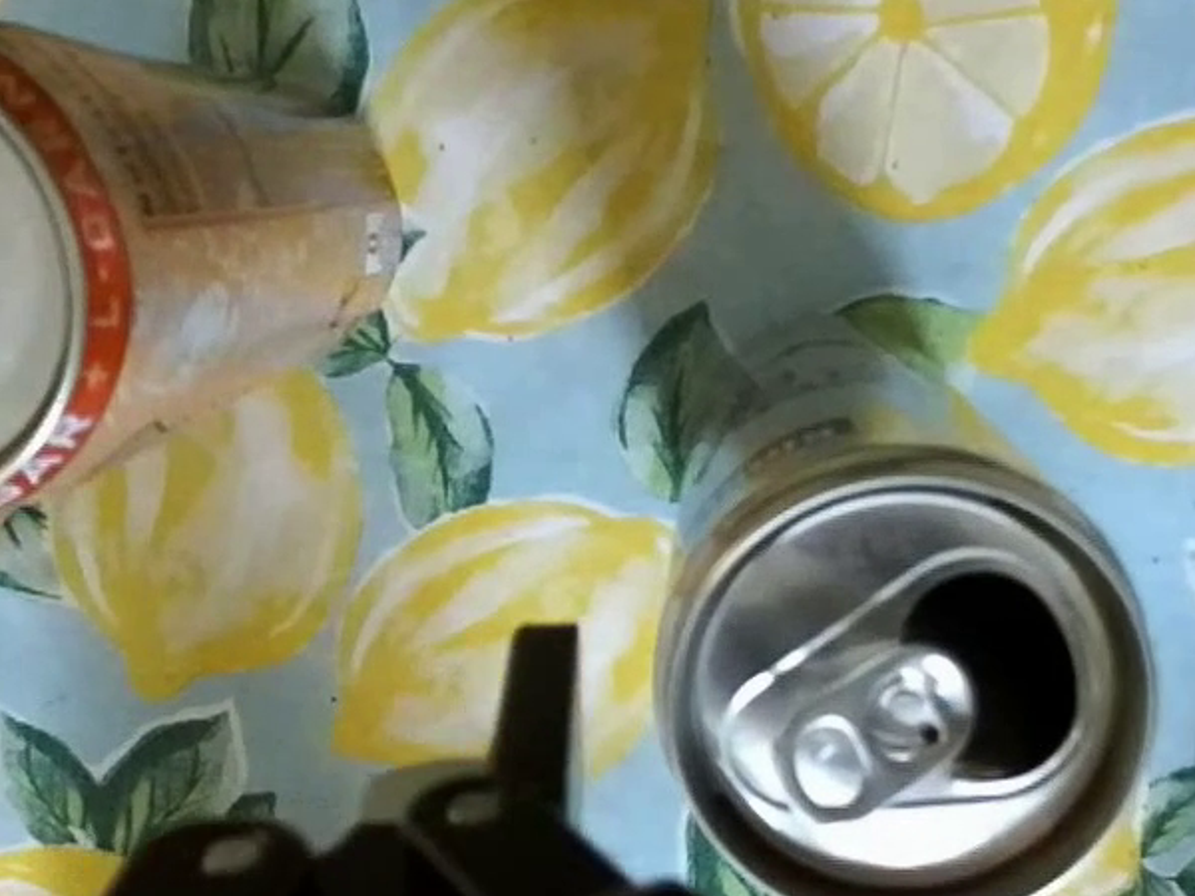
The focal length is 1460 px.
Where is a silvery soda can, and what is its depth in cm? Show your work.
Location: (905, 648)
Opposite edges: (681, 563), (1146, 735)
Size in the image = √((1146 − 681)² + (735 − 563)²) = 496 px
Physical size ≈ 5.6 cm
Distance = focal length × physical size ÷ size in the image = 1460 × 5.6 ÷ 496 = 16.5 cm
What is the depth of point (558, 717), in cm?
13.6
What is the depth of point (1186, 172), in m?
0.29
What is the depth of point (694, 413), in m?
0.31
